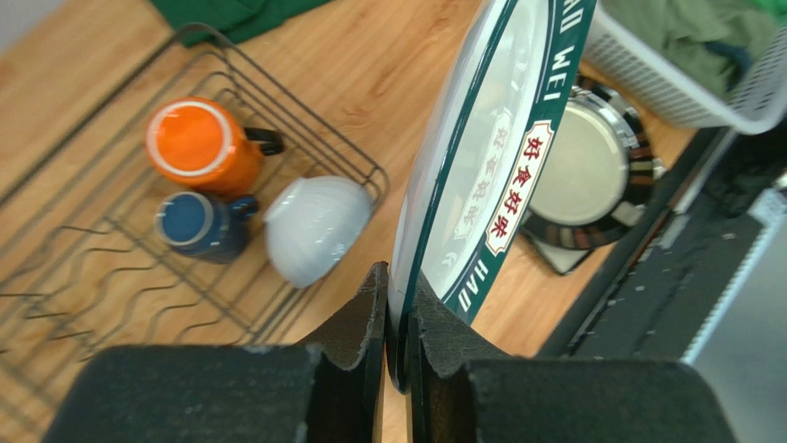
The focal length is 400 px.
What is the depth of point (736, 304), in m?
0.52
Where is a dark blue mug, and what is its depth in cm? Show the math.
Location: (200, 225)
Edge pixels: (204, 259), (208, 195)
Size in pixels = √((208 - 204)² + (259 - 195)²) = 64 px
Actual size ≈ 6.1 cm
Distance from the camera = focal length · actual size / size in pixels = 400 · 6.1 / 64 = 38.1 cm
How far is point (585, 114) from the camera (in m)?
0.51
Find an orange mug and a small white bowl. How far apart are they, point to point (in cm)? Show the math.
Orange mug: pixel (206, 151), depth ≈ 36.3 cm
Small white bowl: pixel (318, 214), depth ≈ 35.9 cm
Offset in the image plane ≈ 11.8 cm
Depth offset = 36.3 - 35.9 = 0.4 cm
Straight-line distance = √(offset in the image plane² + depth offset²) = √(11.8² + 0.4²) = 11.8 cm
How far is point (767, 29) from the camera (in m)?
0.51
